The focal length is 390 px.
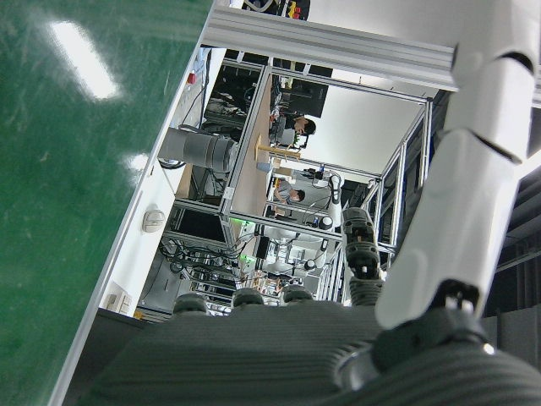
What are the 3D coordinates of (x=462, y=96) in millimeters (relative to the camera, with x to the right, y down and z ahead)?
(32, -19, 66)

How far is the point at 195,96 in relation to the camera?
3.786 ft

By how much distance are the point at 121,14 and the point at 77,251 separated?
124 millimetres

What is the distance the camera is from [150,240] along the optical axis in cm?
114.9

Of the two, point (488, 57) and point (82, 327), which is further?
point (82, 327)

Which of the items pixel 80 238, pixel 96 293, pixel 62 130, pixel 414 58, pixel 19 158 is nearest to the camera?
pixel 19 158

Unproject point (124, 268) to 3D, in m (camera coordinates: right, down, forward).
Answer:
(-0.376, 0.160, 1.002)

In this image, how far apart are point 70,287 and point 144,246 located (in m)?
0.934

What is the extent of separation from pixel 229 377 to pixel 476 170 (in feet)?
0.159

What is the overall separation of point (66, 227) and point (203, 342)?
0.505ft

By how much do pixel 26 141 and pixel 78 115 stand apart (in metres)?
0.035

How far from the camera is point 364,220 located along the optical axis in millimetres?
215

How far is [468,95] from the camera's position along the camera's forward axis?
6.5 cm

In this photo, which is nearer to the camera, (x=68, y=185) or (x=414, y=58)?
(x=68, y=185)

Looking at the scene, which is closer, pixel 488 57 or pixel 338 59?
pixel 488 57

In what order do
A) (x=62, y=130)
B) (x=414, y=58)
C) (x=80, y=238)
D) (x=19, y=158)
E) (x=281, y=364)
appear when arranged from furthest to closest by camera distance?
(x=414, y=58) → (x=80, y=238) → (x=62, y=130) → (x=19, y=158) → (x=281, y=364)

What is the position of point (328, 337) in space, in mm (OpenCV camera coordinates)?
(10, 23, 68)

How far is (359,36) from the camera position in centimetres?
58.8

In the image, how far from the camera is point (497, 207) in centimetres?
5.7

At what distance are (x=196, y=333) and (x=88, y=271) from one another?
185 mm

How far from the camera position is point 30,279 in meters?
0.173

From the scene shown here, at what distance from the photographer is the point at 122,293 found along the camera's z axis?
3.313 feet

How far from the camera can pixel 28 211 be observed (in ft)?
0.524
